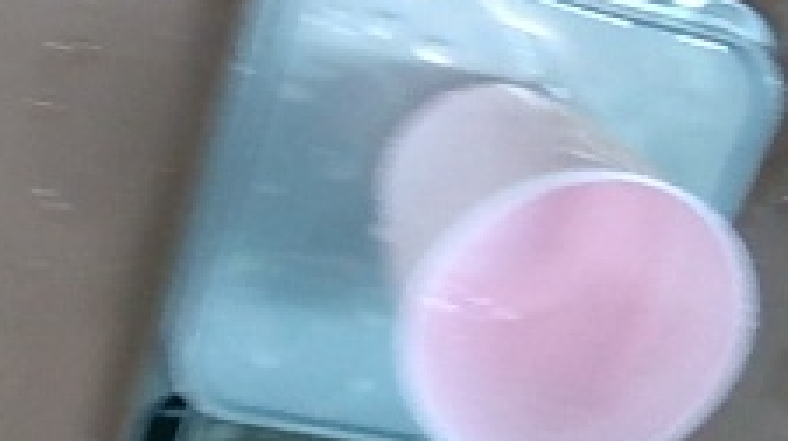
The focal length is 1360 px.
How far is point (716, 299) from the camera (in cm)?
30.2
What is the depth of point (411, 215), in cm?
31.8
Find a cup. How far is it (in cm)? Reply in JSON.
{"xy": [572, 327], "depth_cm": 33.1}
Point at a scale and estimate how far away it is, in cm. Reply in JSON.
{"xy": [271, 428], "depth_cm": 41.8}
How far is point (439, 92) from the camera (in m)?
0.36
